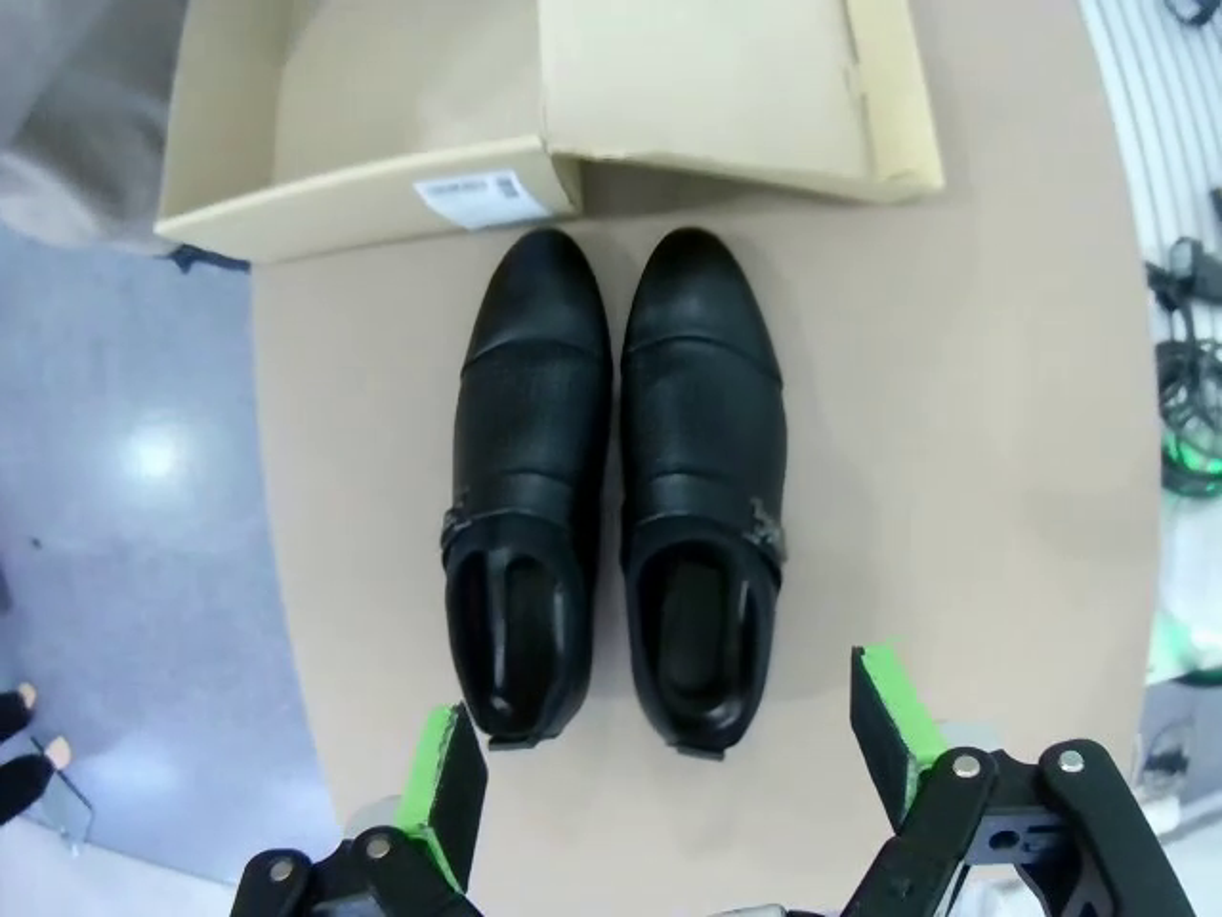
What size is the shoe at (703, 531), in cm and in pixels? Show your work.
True size ≈ 27.6 cm
Edge pixels: (703, 232), (703, 755)
Size in pixels = 755 − 232 = 523 px
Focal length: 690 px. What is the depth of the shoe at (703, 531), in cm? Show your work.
Depth = focal length × true size / size in pixels = 690 × 27.6 / 523 = 36.4 cm
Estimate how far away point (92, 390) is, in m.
1.342
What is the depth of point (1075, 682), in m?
0.392
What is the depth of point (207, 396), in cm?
131.9
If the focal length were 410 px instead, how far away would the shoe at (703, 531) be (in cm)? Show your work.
Depth = focal length × true size / size in pixels = 410 × 27.6 / 523 = 21.6 cm
